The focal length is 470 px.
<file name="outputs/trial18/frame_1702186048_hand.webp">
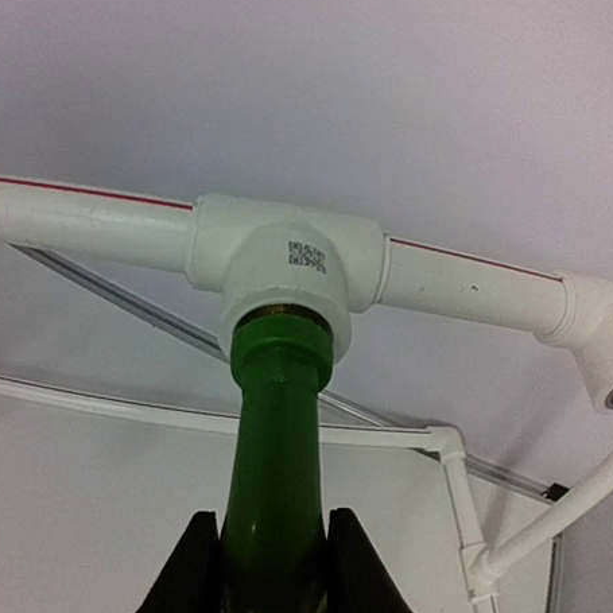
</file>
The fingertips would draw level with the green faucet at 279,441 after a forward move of 1.0 centimetres.
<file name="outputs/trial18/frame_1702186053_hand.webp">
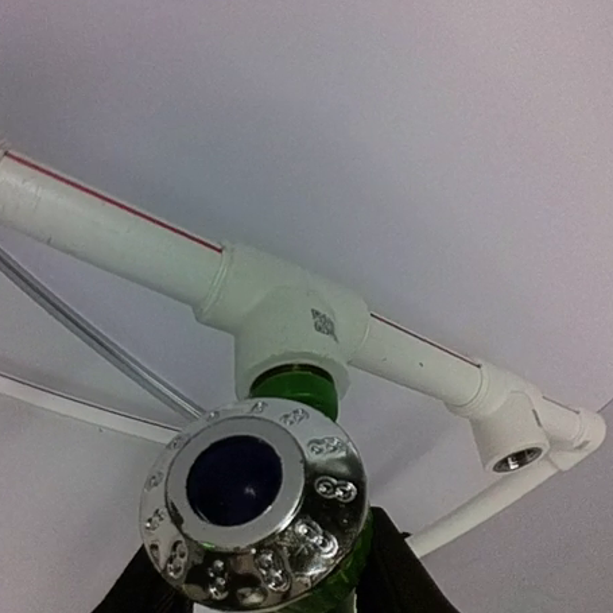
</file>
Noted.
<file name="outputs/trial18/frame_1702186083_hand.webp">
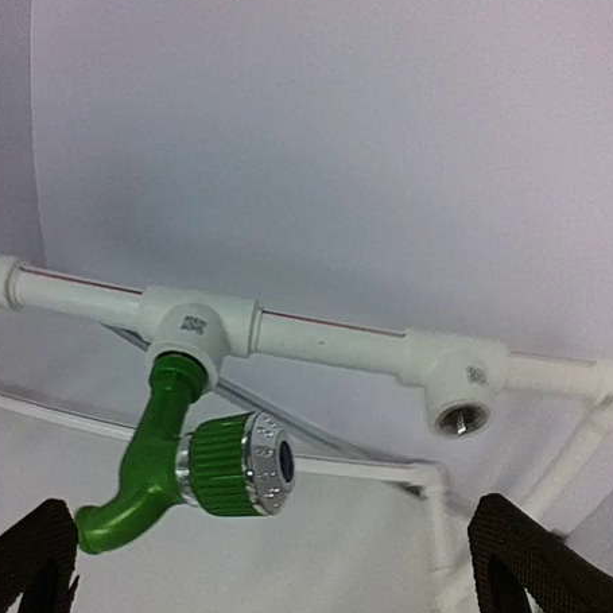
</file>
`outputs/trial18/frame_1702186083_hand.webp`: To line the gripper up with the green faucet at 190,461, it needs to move 3.3 centimetres left.
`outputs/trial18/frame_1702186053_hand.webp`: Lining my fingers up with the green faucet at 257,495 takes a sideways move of 0.5 centimetres left.
